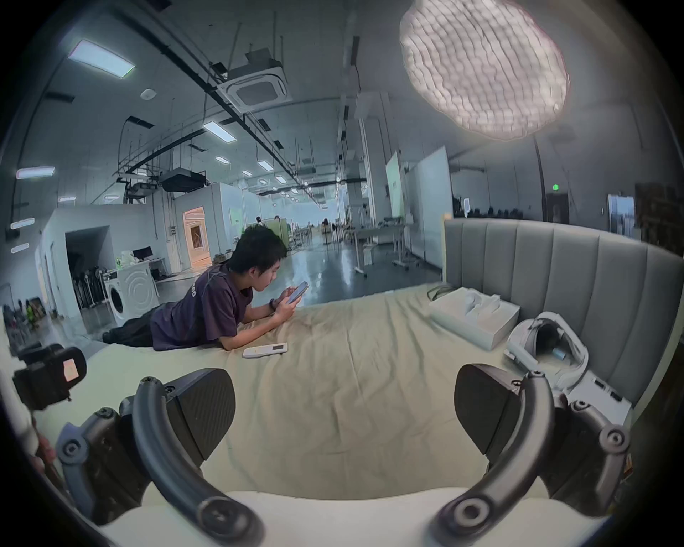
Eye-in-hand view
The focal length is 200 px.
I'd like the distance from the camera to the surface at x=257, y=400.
41.5 cm

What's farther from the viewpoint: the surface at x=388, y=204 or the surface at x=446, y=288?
the surface at x=388, y=204

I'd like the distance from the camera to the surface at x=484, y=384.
6.3 cm

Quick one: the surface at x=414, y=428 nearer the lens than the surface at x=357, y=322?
yes

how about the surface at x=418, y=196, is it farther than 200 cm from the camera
yes

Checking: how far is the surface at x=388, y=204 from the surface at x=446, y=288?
532.9 cm

